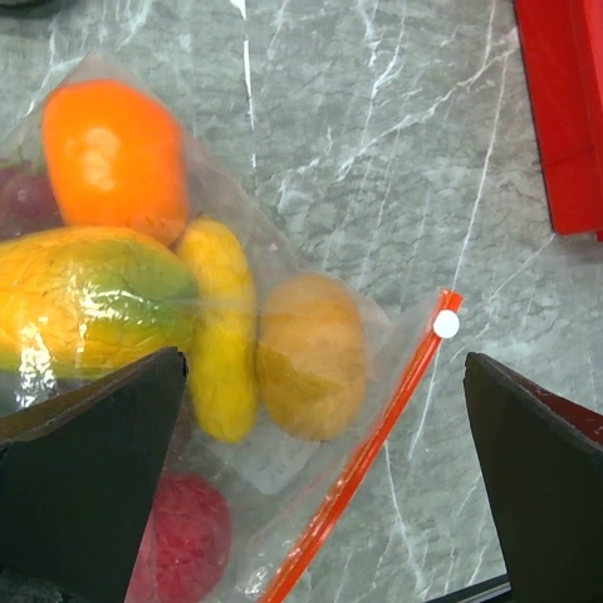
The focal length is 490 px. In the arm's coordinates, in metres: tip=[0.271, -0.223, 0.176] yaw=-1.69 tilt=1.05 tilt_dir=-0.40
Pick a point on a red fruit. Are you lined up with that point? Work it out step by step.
Red fruit: at (191, 526)
Spot straight below the gripper: (236, 358)
Offset right in the image ≈ -0.020 m
Offset up in the image ≈ -0.080 m
Image right, in the arm's axes = (cos(yaw), sin(yaw)) = (cos(-1.69), sin(-1.69)) = (-0.119, -0.993)
Image up, in the arm's axes = (-sin(yaw), cos(yaw)) = (0.993, -0.119)
Move = offset right × image right + offset up × image up = -0.020 × (-0.119, -0.993) + (-0.080) × (0.993, -0.119) = (-0.077, 0.029) m
Goal = tip + move = (0.271, -0.223) + (-0.077, 0.029) = (0.194, -0.194) m
Length of the move = √((-0.077)² + 0.029²) = 0.082 m
Lined up (within 0.02 m)? 0.082 ≥ 0.02, so no
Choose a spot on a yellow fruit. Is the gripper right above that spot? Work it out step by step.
Yellow fruit: at (222, 348)
Spot straight below the gripper: (236, 358)
Offset right in the image ≈ -0.007 m
Offset up in the image ≈ 0.005 m
Image right, in the arm's axes = (cos(yaw), sin(yaw)) = (cos(-1.69), sin(-1.69)) = (-0.119, -0.993)
Image up, in the arm's axes = (-sin(yaw), cos(yaw)) = (0.993, -0.119)
Move = offset right × image right + offset up × image up = -0.007 × (-0.119, -0.993) + 0.005 × (0.993, -0.119) = (0.006, 0.006) m
Goal = tip + move = (0.271, -0.223) + (0.006, 0.006) = (0.277, -0.217) m
Length of the move = √(0.006² + 0.006²) = 0.008 m
Lined up (within 0.02 m)? 0.008 < 0.02, so yes
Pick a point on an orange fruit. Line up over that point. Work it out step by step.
Orange fruit: at (111, 138)
Spot straight below the gripper: (236, 358)
Offset right in the image ≈ -0.063 m
Offset up in the image ≈ 0.092 m
Image right, in the arm's axes = (cos(yaw), sin(yaw)) = (cos(-1.69), sin(-1.69)) = (-0.119, -0.993)
Image up, in the arm's axes = (-sin(yaw), cos(yaw)) = (0.993, -0.119)
Move = offset right × image right + offset up × image up = -0.063 × (-0.119, -0.993) + 0.092 × (0.993, -0.119) = (0.099, 0.052) m
Goal = tip + move = (0.271, -0.223) + (0.099, 0.052) = (0.370, -0.171) m
Length of the move = √(0.099² + 0.052²) = 0.112 m
Lined up before moving (within 0.02 m)? 0.112 ≥ 0.02, so no
